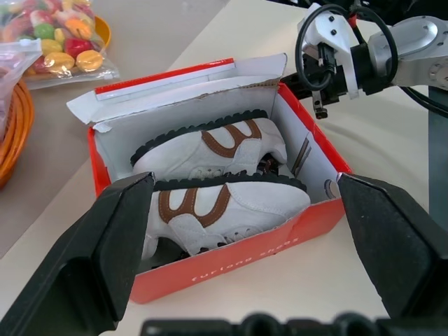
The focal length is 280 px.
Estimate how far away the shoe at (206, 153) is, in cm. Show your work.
Physical size ≈ 14.1 cm
Edges: (134, 172), (280, 135)
Size in pixels = √((280 − 134)² + (172 − 135)²) = 151 px
Distance = focal length × physical size ÷ size in pixels = 280 × 14.1 ÷ 151 = 26.1 cm
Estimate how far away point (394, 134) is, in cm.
33.5
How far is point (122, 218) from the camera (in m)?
0.07
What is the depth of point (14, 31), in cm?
38.5
